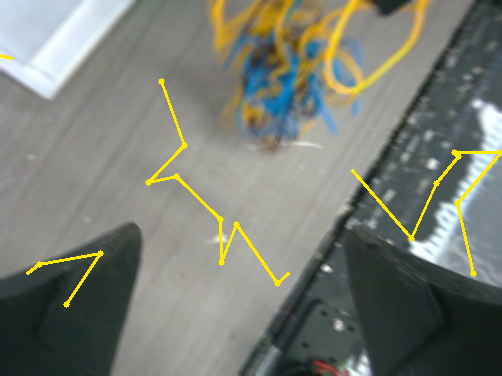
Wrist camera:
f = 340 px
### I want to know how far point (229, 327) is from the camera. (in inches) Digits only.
14.0

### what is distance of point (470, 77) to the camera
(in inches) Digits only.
16.1

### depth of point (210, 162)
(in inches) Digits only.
13.3

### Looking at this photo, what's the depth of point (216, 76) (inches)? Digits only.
13.1

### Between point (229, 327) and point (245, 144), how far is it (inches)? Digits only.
7.6

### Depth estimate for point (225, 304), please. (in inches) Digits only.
13.8

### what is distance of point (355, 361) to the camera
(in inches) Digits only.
15.3

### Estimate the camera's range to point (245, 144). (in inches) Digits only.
13.6

